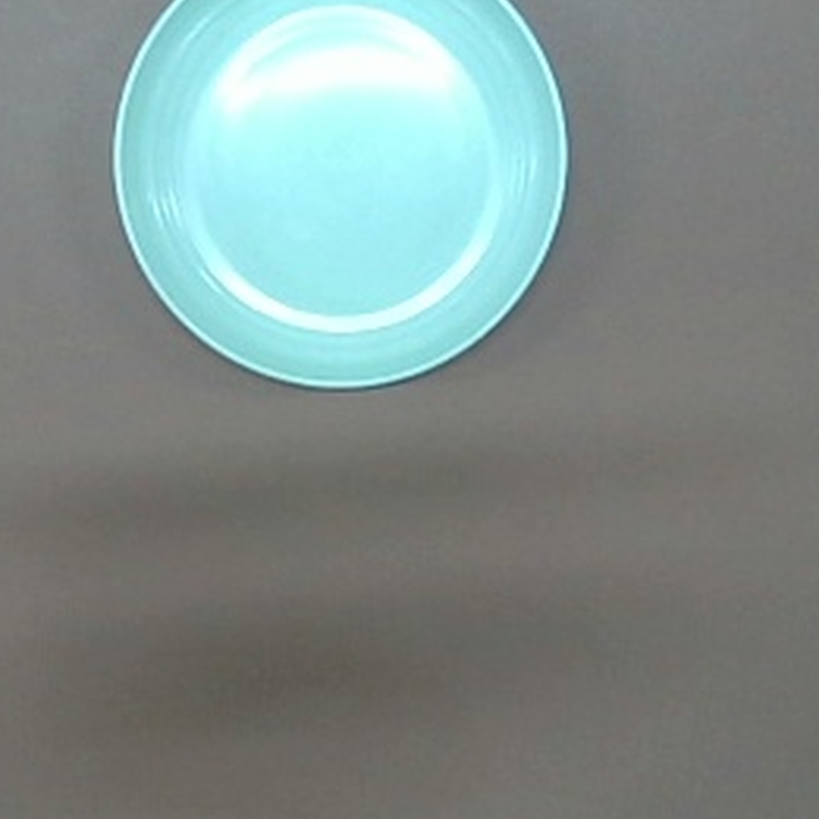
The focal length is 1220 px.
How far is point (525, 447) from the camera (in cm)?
58.3
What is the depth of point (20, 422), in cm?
58.3
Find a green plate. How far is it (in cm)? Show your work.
Pixel: (343, 161)
Endpoints: (114, 158), (569, 158)
Apparent size = 569 − 114 = 455 px
True size ≈ 20.0 cm
Depth = focal length × true size ÷ apparent size = 1220 × 20.0 ÷ 455 = 53.6 cm
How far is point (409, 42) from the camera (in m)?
0.540
